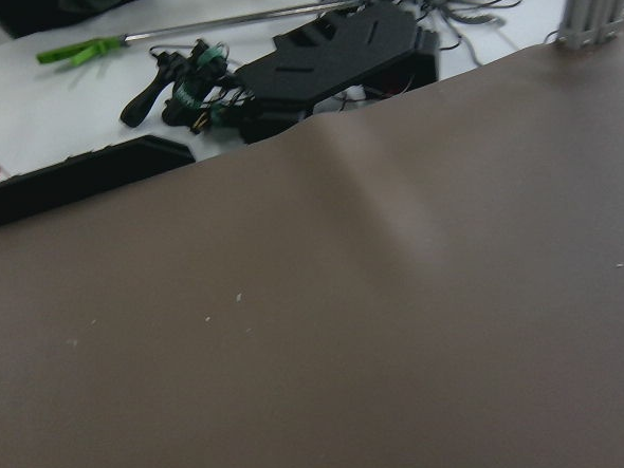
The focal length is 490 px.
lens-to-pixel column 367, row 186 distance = 18.7 inches
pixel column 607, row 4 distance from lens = 19.3 inches
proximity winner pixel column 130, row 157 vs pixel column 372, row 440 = pixel column 372, row 440
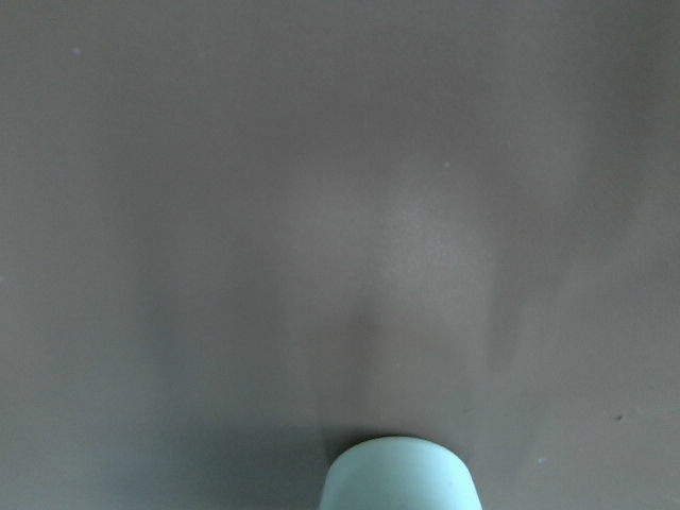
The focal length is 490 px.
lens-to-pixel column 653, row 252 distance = 5.5 inches
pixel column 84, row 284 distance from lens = 6.1 inches
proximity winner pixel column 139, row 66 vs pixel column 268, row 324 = pixel column 139, row 66
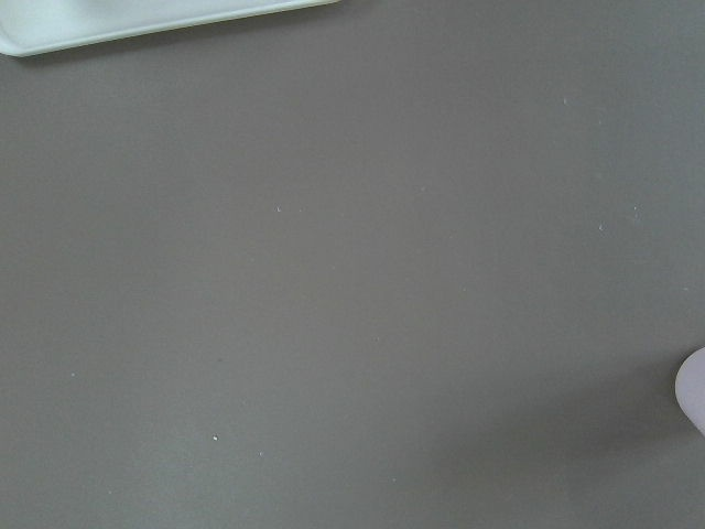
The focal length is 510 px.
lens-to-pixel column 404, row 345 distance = 14.3 inches
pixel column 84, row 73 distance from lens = 15.2 inches
